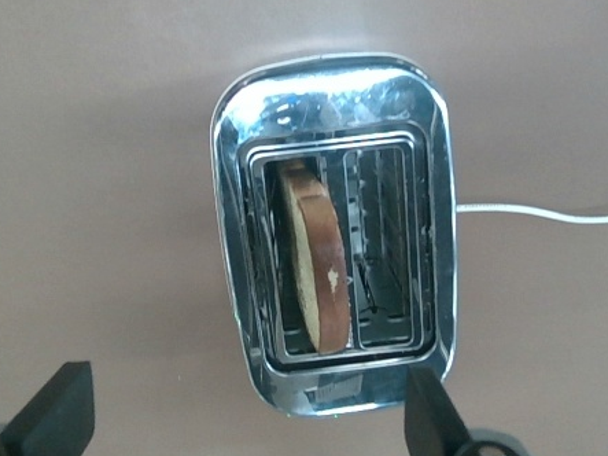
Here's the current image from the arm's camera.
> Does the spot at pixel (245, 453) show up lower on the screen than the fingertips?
Yes.
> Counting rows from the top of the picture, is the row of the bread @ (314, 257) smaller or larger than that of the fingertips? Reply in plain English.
The row number is smaller for the bread @ (314, 257).
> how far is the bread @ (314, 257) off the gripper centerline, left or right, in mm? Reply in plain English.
Seen from the wrist camera, the bread @ (314, 257) is offset from the fingertips by 26 mm to the right.
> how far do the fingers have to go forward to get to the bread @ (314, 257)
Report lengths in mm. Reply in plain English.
The remaining forward travel before the fingers are even with the bread @ (314, 257) is 138 mm.
